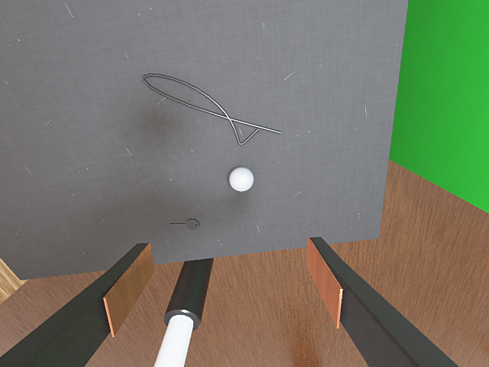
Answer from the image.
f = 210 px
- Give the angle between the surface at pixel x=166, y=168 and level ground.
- 0 deg
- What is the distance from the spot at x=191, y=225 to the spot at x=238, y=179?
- 15.1 cm
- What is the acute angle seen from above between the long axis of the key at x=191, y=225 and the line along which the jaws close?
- 8 deg
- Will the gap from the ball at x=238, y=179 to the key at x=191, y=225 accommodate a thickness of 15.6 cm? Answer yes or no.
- No
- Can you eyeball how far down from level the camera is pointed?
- 65 deg
